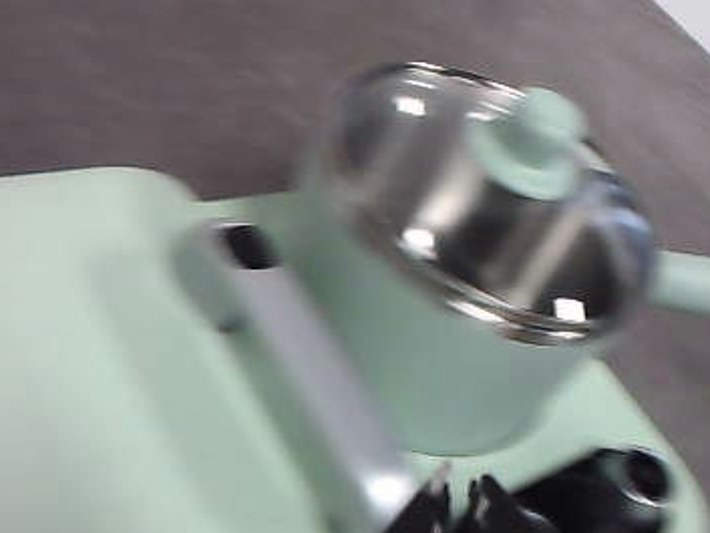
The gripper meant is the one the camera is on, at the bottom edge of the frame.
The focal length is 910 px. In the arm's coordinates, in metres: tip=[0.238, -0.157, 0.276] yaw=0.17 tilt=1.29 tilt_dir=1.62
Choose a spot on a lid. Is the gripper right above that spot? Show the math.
Lid: pixel (469, 178)
Where the gripper would land: below the picture
Error right in the picture ≈ 0.036 m
Error up in the picture ≈ 0.234 m
Picture right, in the arm's axes = (cos(yaw), sin(yaw)) = (cos(0.17), sin(0.17)) = (0.986, 0.169)
Picture up, in the arm's axes = (-sin(yaw), cos(yaw)) = (-0.169, 0.986)
Move = error right · picture right + error up · picture up = 0.036 · (0.986, 0.169) + 0.234 · (-0.169, 0.986) = (-0.004, 0.237) m
Goal = tip + move = (0.238, -0.157) + (-0.004, 0.237) = (0.234, 0.080) m
Distance to move = √((-0.004)² + 0.237²) = 0.237 m
Lined up (within 0.02 m)? 0.237 ≥ 0.02, so no
